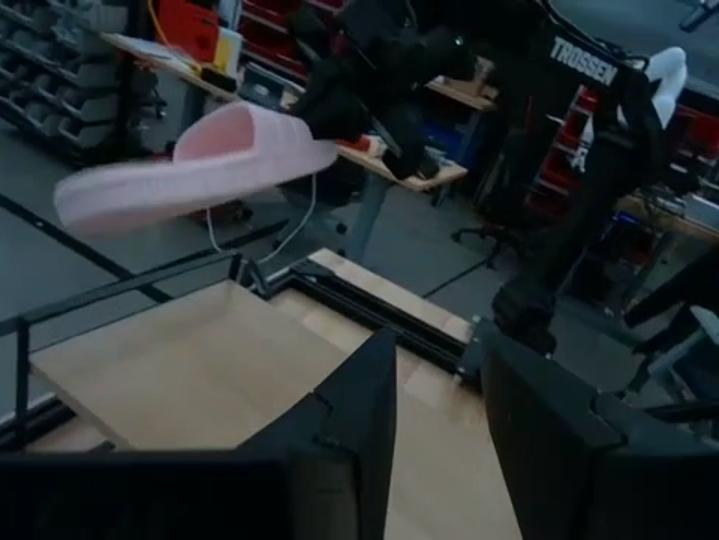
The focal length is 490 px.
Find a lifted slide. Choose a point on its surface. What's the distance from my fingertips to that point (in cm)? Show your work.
Where the fingertips would meet: pixel (440, 360), depth ≈ 11.0 cm
Lifted slide: pixel (198, 162), depth ≈ 33.3 cm
Forward = object depth - fingertip depth = 33.3 - 11.0 = 22.3 cm
Right of the fingertips ≈ -14.6 cm
Down from the fingertips ≈ -9.6 cm
Straight-line distance = √(forward² + right² + down²) = √(22.3² + (-14.6)² + (-9.6)²) = 28.3 cm
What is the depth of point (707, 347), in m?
1.90
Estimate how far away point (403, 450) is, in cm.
37.6
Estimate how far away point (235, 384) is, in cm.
37.5
